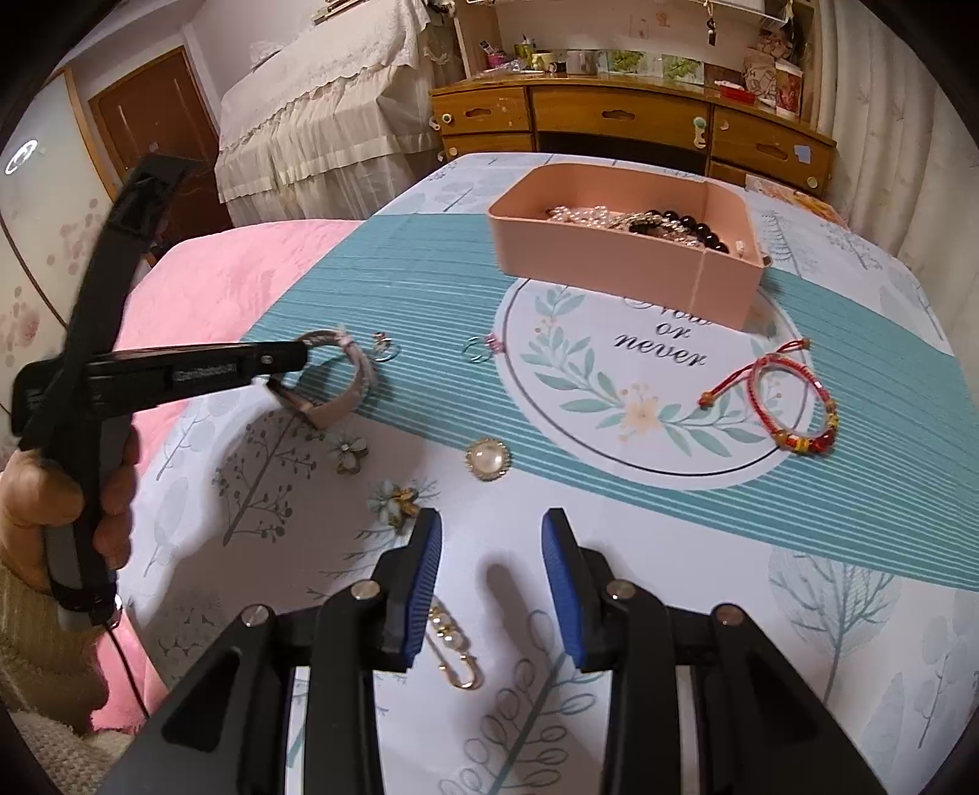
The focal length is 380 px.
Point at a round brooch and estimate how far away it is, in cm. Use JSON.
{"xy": [486, 459], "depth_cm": 16.9}
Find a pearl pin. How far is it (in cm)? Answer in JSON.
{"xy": [453, 641], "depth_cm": 12.9}
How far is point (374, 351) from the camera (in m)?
0.23
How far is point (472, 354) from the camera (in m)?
0.21
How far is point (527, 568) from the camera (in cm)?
14.2
